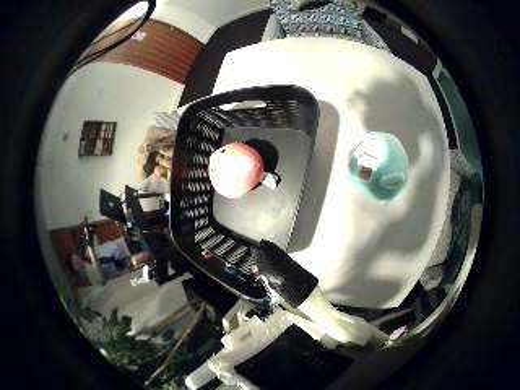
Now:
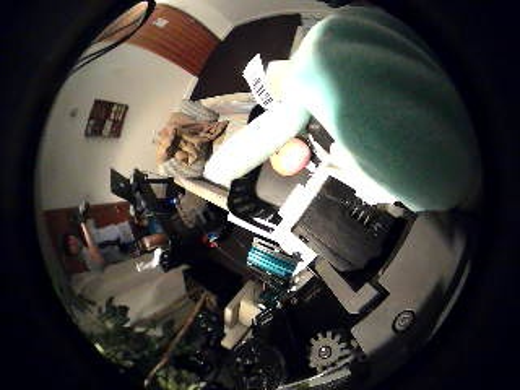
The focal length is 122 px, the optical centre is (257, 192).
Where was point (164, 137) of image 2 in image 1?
[141, 154]
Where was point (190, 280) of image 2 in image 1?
[190, 291]
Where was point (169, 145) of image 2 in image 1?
[145, 162]
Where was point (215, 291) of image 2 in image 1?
[212, 303]
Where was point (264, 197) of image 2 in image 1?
[221, 221]
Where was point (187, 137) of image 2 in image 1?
[163, 151]
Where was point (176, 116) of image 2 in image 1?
[150, 130]
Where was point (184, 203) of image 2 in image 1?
hidden
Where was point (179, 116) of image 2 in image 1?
[153, 130]
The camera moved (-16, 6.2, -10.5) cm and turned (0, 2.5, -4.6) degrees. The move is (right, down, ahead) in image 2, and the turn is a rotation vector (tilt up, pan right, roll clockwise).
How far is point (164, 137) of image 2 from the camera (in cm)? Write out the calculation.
Same point in image 1: (141, 154)
Lens distortion: too large to triangulate
Depth: about 70.4 cm
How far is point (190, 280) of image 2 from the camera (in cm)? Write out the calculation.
Same point in image 1: (190, 291)
Lens distortion: too large to triangulate
Depth: about 114.9 cm
